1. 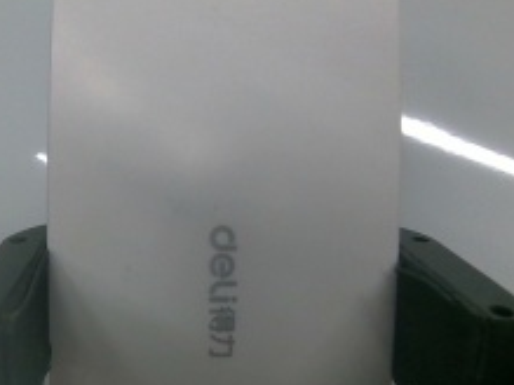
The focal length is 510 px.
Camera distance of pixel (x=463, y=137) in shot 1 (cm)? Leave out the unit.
14.2
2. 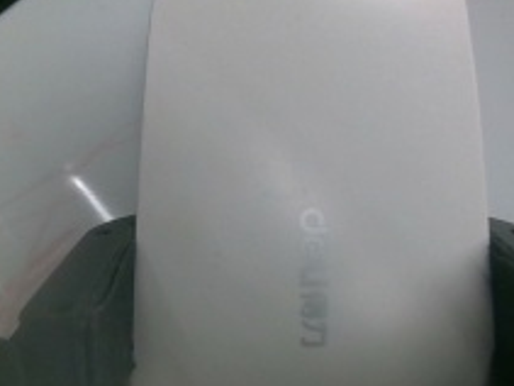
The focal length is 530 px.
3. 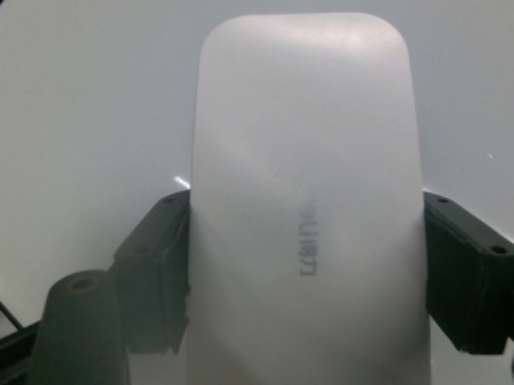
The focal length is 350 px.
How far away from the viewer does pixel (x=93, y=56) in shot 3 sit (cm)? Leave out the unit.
20.1
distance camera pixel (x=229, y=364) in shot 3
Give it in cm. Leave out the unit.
8.2
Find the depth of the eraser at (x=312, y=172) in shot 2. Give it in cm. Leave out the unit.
8.9
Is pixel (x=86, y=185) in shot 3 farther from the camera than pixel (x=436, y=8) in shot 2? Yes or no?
Yes
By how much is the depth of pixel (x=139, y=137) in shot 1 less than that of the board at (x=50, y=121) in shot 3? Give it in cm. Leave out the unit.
11.7
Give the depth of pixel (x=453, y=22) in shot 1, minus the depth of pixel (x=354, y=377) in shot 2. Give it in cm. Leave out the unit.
6.4
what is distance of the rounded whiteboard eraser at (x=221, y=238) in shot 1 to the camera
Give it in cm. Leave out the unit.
8.4
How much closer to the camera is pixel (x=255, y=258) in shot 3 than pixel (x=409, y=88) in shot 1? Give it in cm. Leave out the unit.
6.1
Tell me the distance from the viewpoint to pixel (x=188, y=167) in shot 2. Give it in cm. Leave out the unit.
9.1
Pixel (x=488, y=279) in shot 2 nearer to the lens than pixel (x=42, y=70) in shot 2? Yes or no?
Yes
